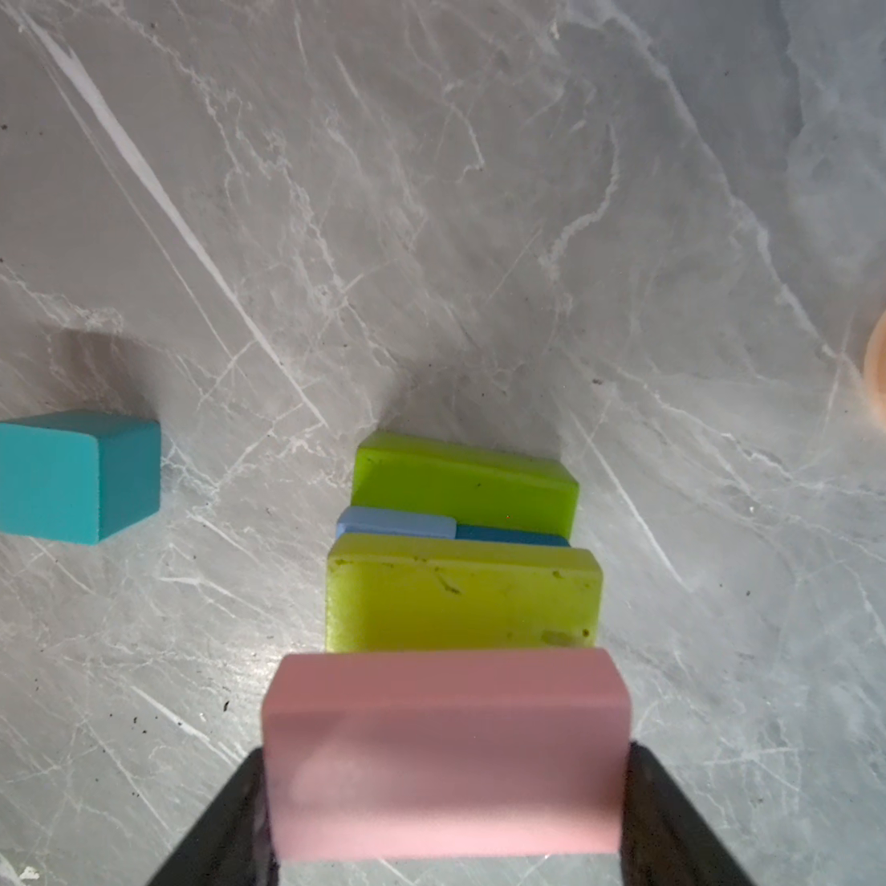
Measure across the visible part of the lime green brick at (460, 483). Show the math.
True span ~ 6.0 cm
Edges: (355, 466), (576, 503)
Span in pixels = sqrt((576 - 355)**2 + (503 - 466)**2) = 224 px
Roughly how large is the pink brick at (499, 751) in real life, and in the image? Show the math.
True span ~ 5.9 cm
Edges: (265, 758), (628, 748)
Span in pixels = sqrt((628 - 265)**2 + (758 - 748)**2) = 363 px
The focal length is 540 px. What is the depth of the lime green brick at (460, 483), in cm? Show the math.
Depth = focal length * true span / span in pixels = 540 * 6.0 / 224 = 14.5 cm
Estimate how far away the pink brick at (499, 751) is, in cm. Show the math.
Depth = focal length * true span / span in pixels = 540 * 5.9 / 363 = 8.8 cm
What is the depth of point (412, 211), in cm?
16.0
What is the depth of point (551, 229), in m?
0.160
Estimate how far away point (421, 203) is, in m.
0.160
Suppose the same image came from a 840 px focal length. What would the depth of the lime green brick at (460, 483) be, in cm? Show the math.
Depth = focal length * true span / span in pixels = 840 * 6.0 / 224 = 22.5 cm
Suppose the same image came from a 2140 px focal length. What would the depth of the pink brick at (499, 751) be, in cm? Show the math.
Depth = focal length * true span / span in pixels = 2140 * 5.9 / 363 = 34.8 cm
